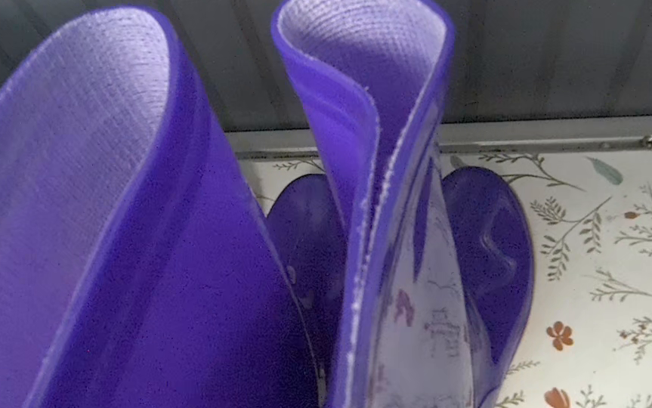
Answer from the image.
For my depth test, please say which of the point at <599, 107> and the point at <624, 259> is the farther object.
The point at <599, 107>
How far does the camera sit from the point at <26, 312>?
0.134 m
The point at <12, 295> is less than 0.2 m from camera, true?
Yes
